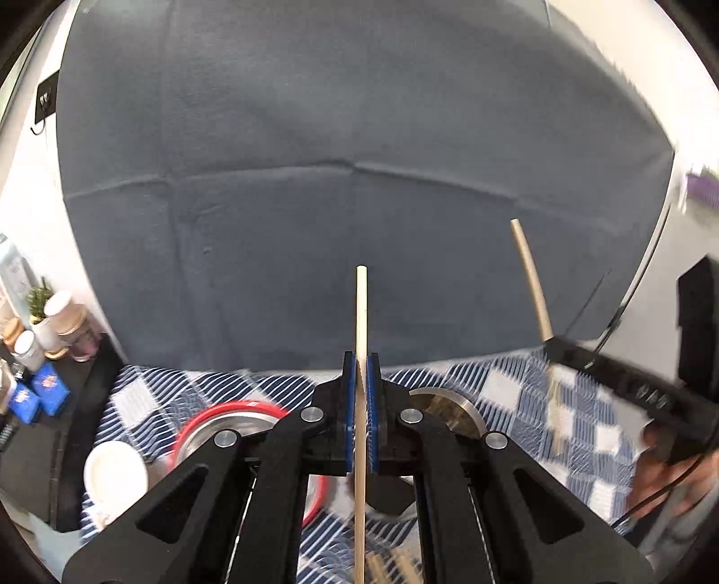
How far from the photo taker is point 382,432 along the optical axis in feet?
0.241

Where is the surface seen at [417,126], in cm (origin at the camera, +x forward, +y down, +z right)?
(22.9, -16.1, 5.7)

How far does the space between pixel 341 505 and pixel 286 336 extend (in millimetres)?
237

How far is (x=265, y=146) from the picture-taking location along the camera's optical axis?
0.718 ft

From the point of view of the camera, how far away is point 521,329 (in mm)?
462

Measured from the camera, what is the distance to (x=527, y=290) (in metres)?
0.396

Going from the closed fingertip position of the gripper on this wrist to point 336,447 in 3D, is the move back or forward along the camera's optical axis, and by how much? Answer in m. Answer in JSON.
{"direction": "back", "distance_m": 0.061}

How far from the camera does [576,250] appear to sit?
1.192 ft

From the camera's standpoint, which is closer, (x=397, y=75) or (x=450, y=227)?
(x=397, y=75)

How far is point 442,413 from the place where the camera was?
244mm

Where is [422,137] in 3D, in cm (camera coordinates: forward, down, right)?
(23.6, -15.3, 6.3)

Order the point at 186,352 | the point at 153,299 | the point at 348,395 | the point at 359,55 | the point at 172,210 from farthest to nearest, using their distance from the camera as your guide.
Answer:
1. the point at 186,352
2. the point at 153,299
3. the point at 172,210
4. the point at 359,55
5. the point at 348,395

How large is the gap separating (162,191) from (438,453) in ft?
1.022

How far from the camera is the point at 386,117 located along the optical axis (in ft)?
0.725

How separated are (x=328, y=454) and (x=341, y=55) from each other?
27.9 cm

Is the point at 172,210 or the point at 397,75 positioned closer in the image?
the point at 397,75

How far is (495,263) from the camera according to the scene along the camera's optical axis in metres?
0.348

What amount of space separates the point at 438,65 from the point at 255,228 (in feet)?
0.822

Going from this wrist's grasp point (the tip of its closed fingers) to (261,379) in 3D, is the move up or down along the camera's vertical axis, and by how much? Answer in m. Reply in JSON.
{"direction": "down", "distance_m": 0.100}

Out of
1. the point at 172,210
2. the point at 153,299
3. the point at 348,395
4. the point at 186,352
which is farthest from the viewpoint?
the point at 186,352

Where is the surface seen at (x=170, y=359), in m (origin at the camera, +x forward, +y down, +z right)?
(0.359, 0.106, -0.299)

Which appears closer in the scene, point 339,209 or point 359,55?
point 359,55

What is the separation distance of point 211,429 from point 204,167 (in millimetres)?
291

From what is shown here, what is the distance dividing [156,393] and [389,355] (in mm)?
384

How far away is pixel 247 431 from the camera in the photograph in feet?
0.935

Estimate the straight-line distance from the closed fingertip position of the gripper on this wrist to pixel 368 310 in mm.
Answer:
233

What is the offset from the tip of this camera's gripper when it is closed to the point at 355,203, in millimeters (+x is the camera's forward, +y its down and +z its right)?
(139, -125, -2)
